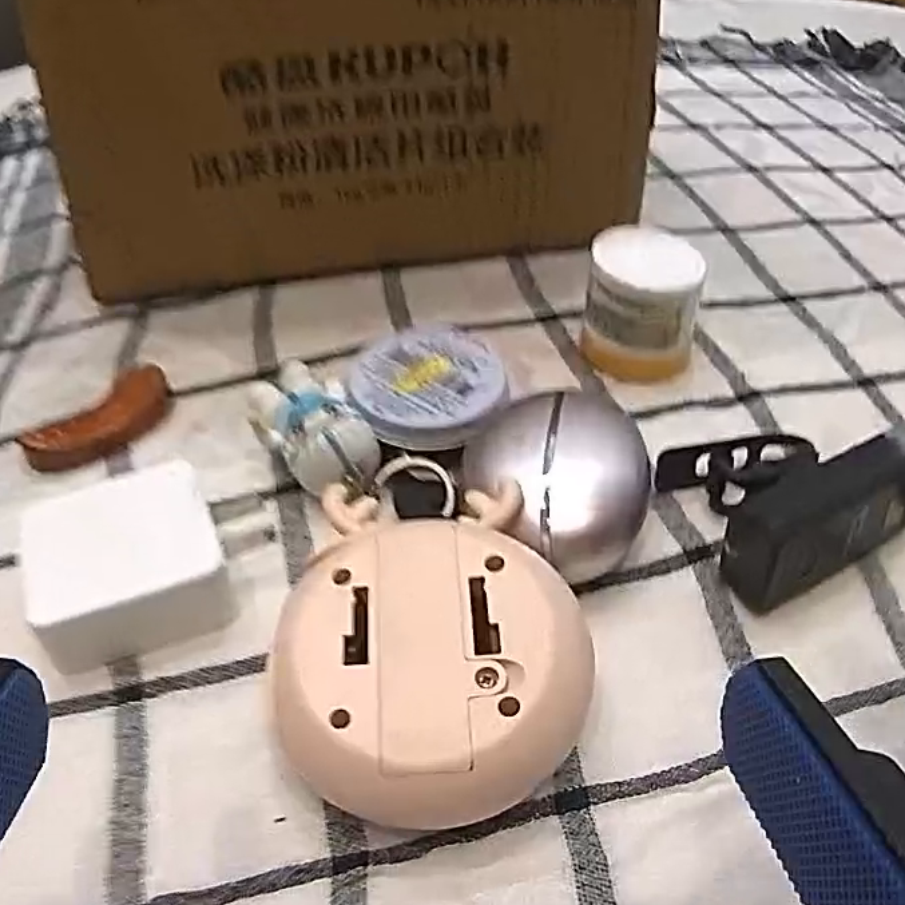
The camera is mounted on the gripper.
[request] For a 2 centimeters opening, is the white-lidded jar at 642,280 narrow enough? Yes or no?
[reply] No
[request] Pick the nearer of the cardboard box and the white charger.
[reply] white charger
